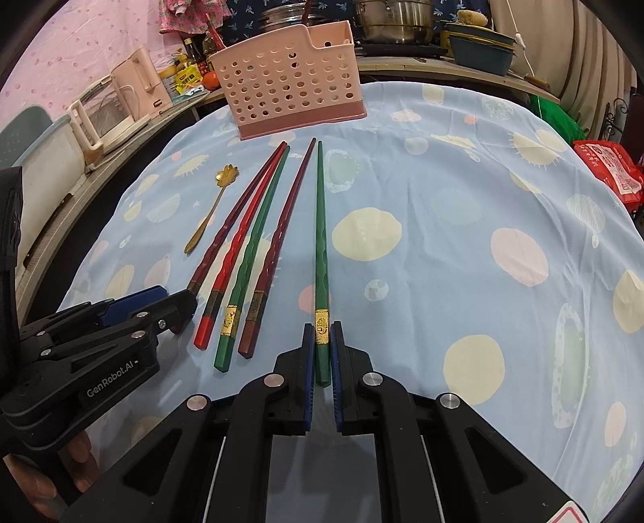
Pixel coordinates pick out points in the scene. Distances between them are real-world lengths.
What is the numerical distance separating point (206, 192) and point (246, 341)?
18.7 centimetres

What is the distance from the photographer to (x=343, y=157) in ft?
0.73

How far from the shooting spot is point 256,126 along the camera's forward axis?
300mm

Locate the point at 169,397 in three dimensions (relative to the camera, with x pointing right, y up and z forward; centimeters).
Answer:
(-9.5, -7.8, 11.7)

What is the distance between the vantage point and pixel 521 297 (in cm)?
11.1

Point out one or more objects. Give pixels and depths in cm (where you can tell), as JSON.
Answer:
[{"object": "kettle", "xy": [109, 109]}, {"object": "red packet", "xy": [608, 169]}, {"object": "holder", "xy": [290, 87], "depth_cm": 25.0}]

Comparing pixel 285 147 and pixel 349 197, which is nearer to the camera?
pixel 349 197

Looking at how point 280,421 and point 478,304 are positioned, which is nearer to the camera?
point 280,421

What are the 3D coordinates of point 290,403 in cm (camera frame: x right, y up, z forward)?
(-1.0, -3.9, 6.6)

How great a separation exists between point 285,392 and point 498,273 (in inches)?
5.25

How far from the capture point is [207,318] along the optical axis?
14.2 centimetres

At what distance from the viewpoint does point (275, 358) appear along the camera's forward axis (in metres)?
0.12

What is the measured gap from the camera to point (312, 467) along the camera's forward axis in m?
0.09

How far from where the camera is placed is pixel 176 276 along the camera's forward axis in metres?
0.18

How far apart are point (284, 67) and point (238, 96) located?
0.251ft

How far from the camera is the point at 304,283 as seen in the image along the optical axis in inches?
5.86

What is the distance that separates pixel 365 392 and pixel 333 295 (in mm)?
76

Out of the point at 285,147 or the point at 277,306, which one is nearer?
the point at 277,306
